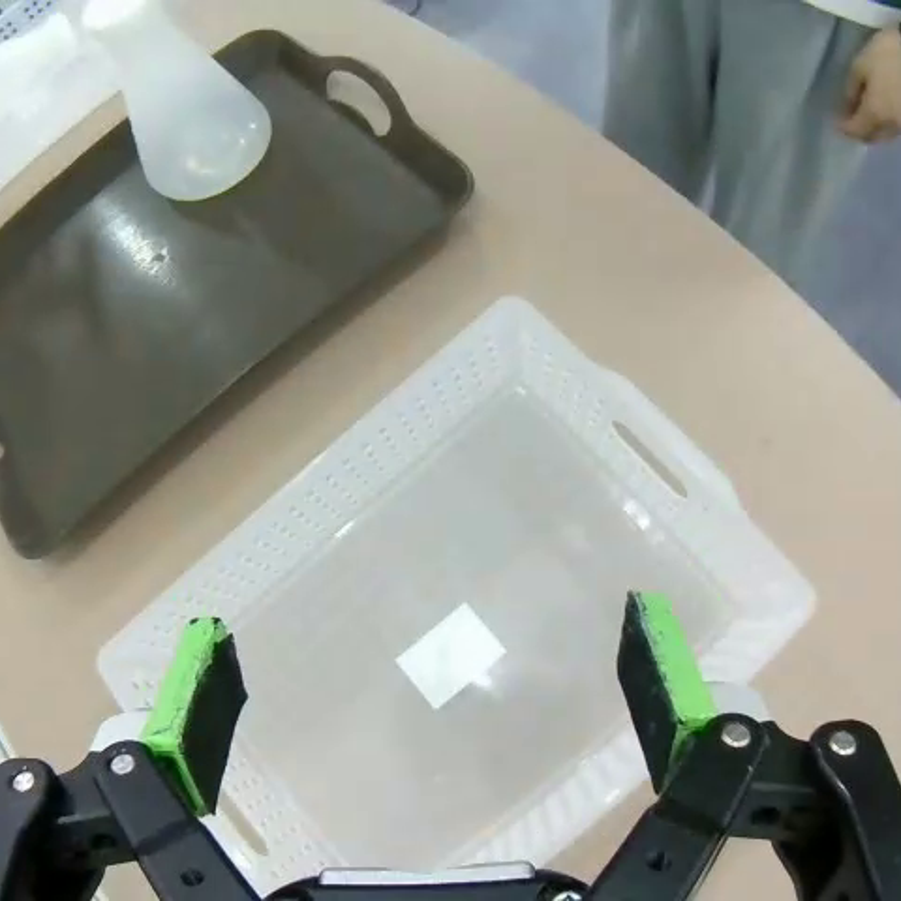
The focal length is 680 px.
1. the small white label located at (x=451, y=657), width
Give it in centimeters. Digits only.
5.0
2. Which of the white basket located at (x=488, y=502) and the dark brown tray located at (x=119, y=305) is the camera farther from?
dark brown tray
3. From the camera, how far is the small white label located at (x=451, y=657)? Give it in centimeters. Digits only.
36.4
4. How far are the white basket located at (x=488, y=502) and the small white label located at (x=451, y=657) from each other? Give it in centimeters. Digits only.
9.0
